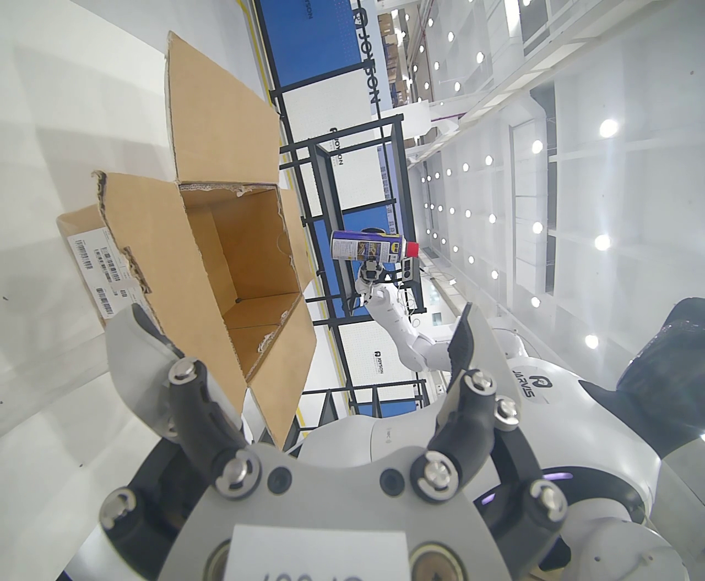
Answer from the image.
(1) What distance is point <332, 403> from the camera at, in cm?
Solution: 194.2 centimetres
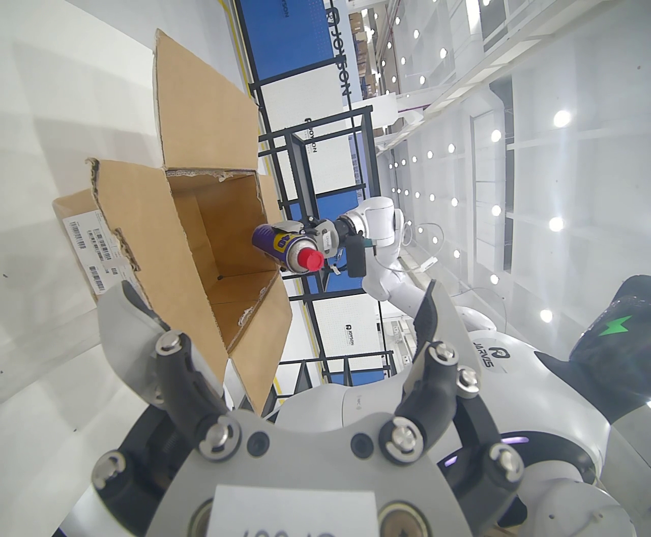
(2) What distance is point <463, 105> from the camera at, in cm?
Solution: 444.0 centimetres
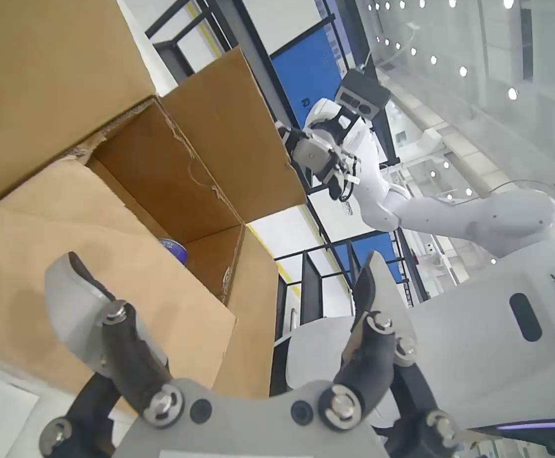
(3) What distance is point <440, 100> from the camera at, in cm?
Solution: 505.9 centimetres
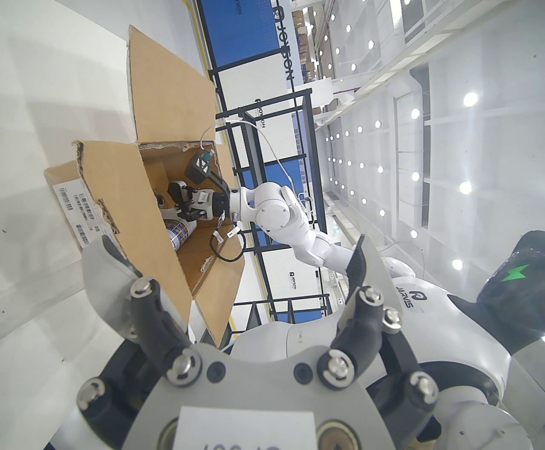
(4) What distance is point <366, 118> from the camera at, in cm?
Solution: 531.4 centimetres
